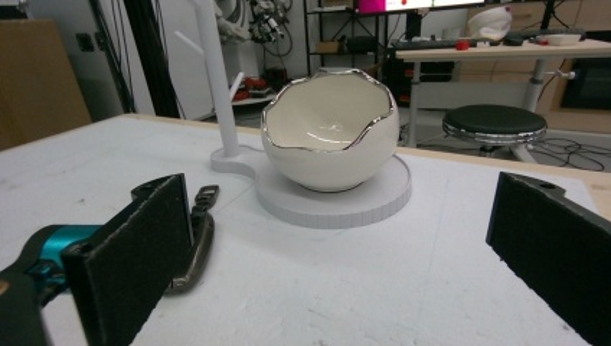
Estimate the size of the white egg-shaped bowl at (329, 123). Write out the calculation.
Physical size ≈ 12.2 cm
Edge pixels: (263, 138), (398, 125)
Apparent size = √((398 - 263)² + (138 - 125)²) = 136 px
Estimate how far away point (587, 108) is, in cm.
200.2
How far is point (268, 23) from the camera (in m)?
2.856
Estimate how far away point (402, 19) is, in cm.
289.8
